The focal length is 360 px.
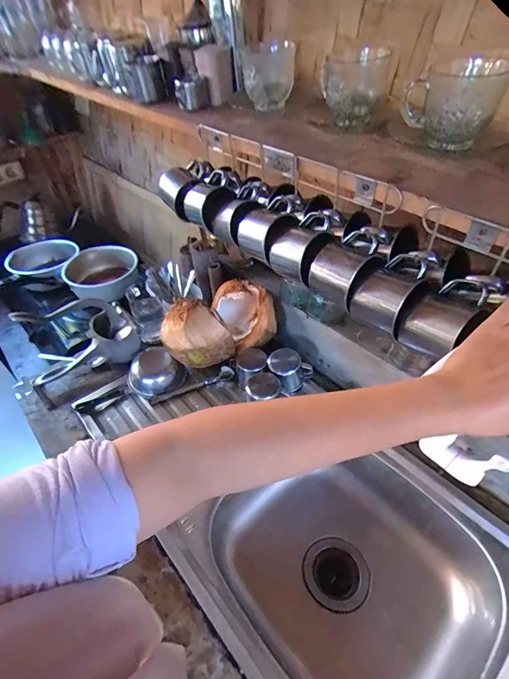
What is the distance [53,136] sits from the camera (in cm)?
132.6

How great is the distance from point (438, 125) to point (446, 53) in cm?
14.5

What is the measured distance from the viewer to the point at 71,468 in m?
0.232

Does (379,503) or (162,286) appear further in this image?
(162,286)

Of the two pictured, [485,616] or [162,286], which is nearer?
[485,616]

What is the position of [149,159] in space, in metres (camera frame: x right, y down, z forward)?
(-0.334, -0.567, 1.139)

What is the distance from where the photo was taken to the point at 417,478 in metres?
0.598

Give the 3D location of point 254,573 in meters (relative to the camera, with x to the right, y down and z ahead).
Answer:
(0.000, 0.396, 0.592)

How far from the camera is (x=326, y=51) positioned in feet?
1.929

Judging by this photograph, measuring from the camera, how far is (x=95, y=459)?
24.1 cm

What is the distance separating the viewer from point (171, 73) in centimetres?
67.9

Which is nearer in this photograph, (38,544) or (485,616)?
(38,544)

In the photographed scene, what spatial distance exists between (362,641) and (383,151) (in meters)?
0.690

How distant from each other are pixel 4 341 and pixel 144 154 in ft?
2.370

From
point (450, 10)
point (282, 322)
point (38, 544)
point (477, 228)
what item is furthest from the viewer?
point (282, 322)

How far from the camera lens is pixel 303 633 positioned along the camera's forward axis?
54.3 cm

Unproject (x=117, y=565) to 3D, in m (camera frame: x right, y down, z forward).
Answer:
(-0.096, 0.159, 0.243)

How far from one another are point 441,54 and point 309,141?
0.193 m

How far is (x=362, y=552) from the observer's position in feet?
2.033

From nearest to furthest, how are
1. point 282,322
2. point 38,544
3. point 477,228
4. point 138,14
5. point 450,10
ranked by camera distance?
point 38,544 → point 477,228 → point 450,10 → point 282,322 → point 138,14

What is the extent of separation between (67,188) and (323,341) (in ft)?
4.605

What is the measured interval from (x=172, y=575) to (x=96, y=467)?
1.186ft

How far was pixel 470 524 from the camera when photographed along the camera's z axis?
0.549 meters
